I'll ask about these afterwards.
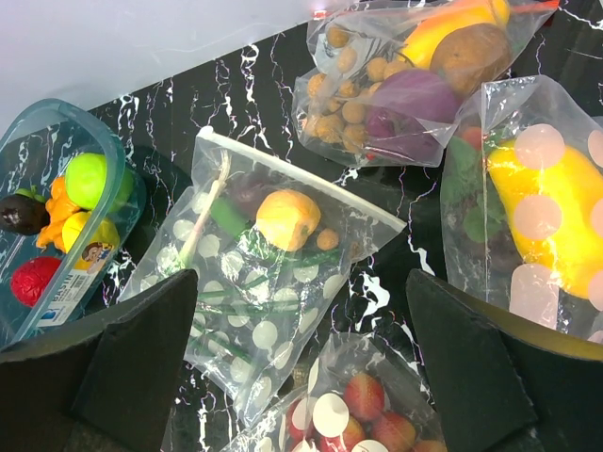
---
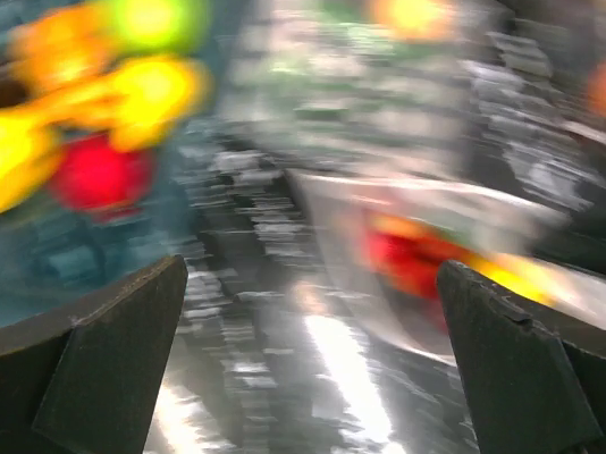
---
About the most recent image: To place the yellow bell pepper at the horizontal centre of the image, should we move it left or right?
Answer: right
